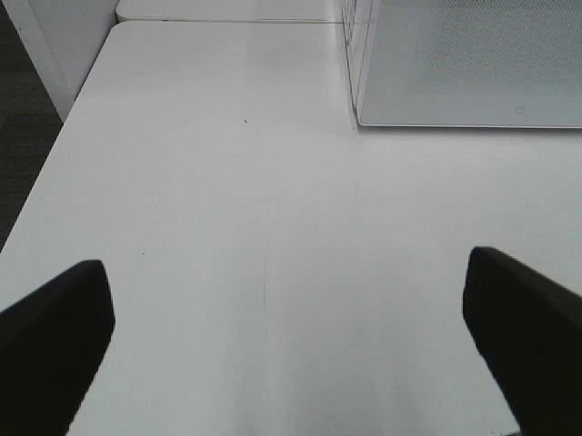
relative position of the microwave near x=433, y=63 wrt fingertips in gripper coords 14.8 cm right, 3.9 cm up and 36.3 cm forward.
